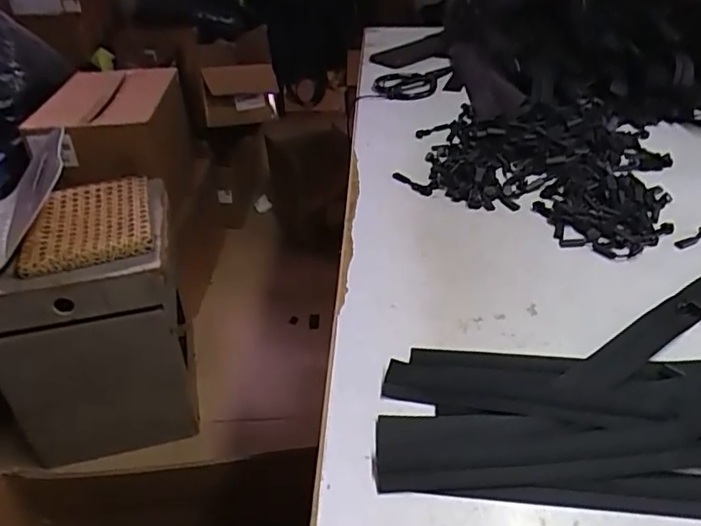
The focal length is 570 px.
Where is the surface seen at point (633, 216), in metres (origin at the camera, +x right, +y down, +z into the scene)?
(0.295, -0.048, 0.591)

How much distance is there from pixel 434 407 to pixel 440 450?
40 mm

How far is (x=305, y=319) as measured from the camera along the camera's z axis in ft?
5.34

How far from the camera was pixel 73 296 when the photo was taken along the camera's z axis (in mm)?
1056

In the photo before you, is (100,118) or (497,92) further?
(100,118)

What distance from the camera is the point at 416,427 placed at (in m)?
0.40

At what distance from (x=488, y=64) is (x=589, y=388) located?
0.64m

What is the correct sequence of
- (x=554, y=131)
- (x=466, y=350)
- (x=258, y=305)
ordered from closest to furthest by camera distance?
(x=466, y=350), (x=554, y=131), (x=258, y=305)

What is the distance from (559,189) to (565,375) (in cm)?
28.2

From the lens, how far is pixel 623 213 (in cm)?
59.3

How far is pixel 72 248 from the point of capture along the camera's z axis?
108.7 centimetres

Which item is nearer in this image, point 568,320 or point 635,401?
point 635,401

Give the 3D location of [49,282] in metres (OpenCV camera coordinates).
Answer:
(-0.536, 0.034, 1.037)

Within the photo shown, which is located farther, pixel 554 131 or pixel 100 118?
pixel 100 118

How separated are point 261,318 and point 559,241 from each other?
1.26m

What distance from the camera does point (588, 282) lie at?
1.682 ft

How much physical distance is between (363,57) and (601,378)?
2.601ft

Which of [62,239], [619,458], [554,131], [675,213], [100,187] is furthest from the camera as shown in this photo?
[100,187]

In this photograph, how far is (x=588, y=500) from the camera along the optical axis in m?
0.35

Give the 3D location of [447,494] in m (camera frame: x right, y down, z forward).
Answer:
(0.060, 0.145, 0.357)

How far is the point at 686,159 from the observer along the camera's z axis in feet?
2.33

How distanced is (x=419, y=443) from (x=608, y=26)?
2.483 feet

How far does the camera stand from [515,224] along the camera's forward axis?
1.997 ft
